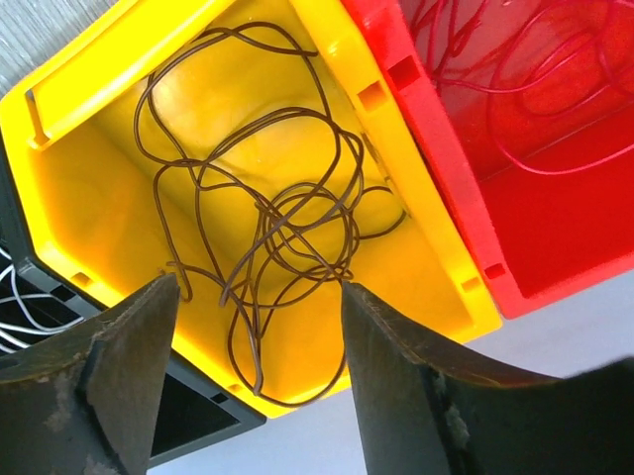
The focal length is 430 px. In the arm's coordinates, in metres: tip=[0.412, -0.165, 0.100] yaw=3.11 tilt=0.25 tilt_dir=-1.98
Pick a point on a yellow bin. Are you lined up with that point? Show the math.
Yellow bin: pixel (80, 168)
Spot straight below the gripper: (244, 175)
Offset right in the image ≈ -0.066 m
Offset up in the image ≈ 0.023 m
Image right, in the arm's axes = (cos(yaw), sin(yaw)) = (cos(3.11), sin(3.11)) = (-1.000, 0.032)
Image up, in the arm's axes = (-sin(yaw), cos(yaw)) = (-0.032, -1.000)
Move = offset right × image right + offset up × image up = -0.066 × (-1.000, 0.032) + 0.023 × (-0.032, -1.000) = (0.065, -0.025) m
New position = tip + move = (0.412, -0.165) + (0.065, -0.025) = (0.477, -0.190) m
Distance to move = √(0.065² + (-0.025)²) = 0.070 m
Lined up (within 0.02 m)? 0.070 ≥ 0.02, so no
